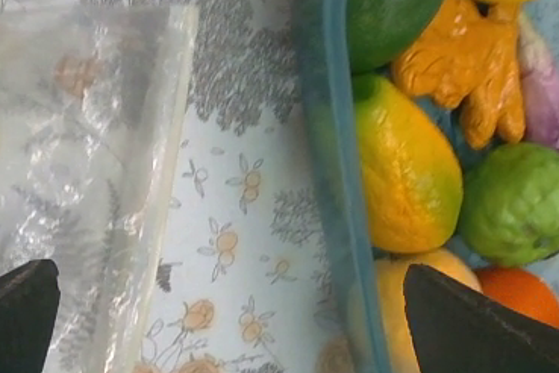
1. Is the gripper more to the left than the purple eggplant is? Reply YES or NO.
YES
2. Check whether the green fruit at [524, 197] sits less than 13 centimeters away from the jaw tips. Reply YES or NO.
NO
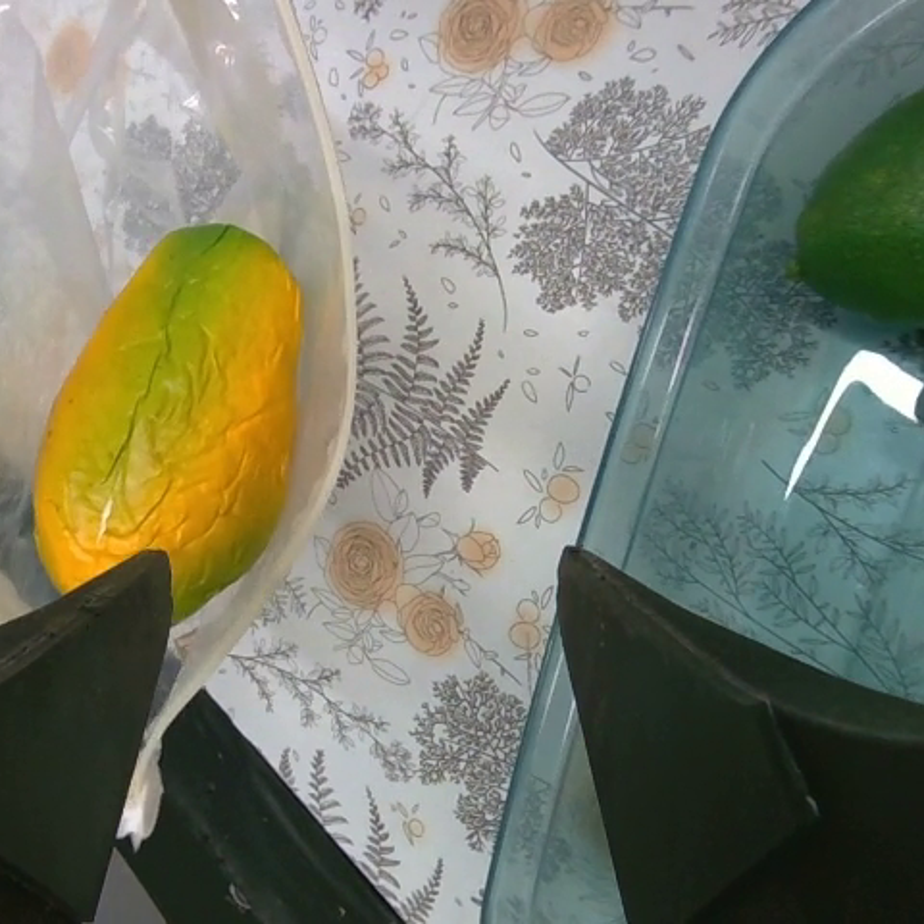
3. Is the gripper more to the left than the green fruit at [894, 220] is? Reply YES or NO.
YES
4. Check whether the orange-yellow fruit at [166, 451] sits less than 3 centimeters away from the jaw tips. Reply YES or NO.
NO
